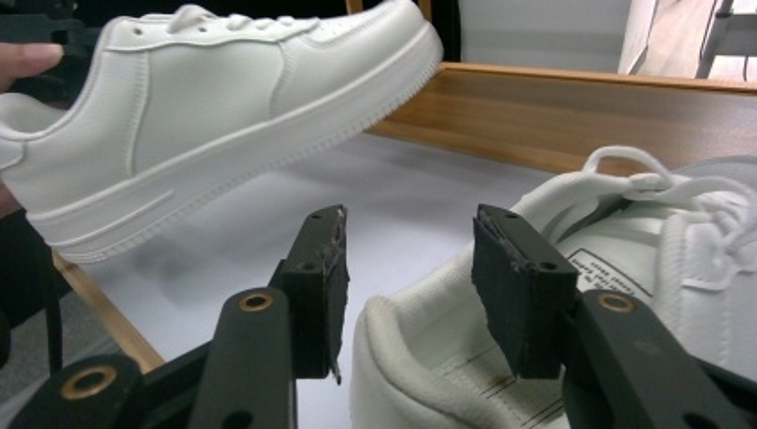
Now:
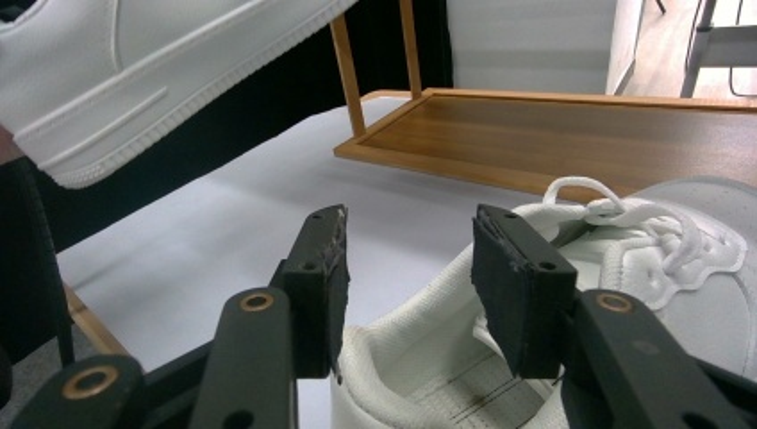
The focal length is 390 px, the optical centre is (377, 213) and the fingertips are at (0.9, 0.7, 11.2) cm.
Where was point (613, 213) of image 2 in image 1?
[653, 189]
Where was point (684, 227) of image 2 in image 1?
[750, 203]
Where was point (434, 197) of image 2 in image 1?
[450, 173]
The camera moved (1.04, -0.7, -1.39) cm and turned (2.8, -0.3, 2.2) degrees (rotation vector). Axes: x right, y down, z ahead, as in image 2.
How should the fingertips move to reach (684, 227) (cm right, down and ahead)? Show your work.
Match in image 1: (750, 203)
Lens distortion: small
Corrected for the turn = (750, 203) rotated by (-2.8, 0.3, -2.2) degrees = (753, 208)
Disparity in x = 753 - 684 = 69 px
Pixels from centre = 753 - 377 = 376 px
Depth = (focal length · move right - pixels from centre · move ahead) / disparity = (390 · 1.04 - 376 · (-1.39)) / 69 = (405.6 - (-522.64)) / 69 = 928.24 / 69 = 13.5 cm
Right of the camera ≈ 10.8 cm
Down from the camera ≈ 0.5 cm
Offset = (right, down, depth) - fingertips = (10.8, 0.5, 13.5) - (0.9, 0.7, 11.2) = (9.9, -0.2, 2.3) cm
Would the fingertips close on that exact spot? no
